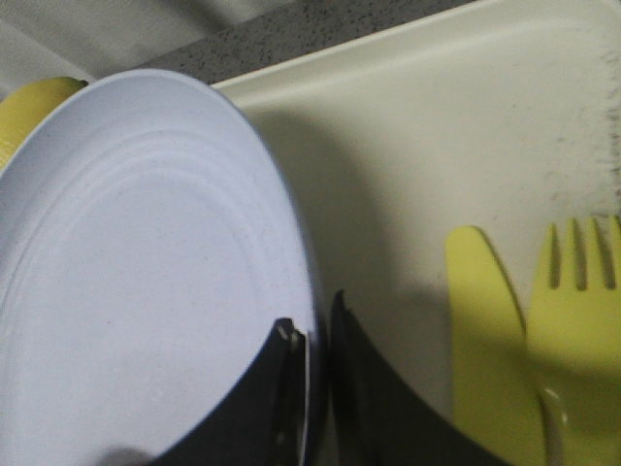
If motion from the yellow plastic knife at (483, 329)'s position to the yellow plastic fork at (577, 320)'s position continued one more equal step, would it end up to the left or right of the yellow plastic fork at (577, 320)?
Answer:
right
If a scanner moves across this frame left to right, which of the yellow plastic fork at (577, 320) or the yellow plastic knife at (483, 329) gets scanned earlier?
Answer:
the yellow plastic knife
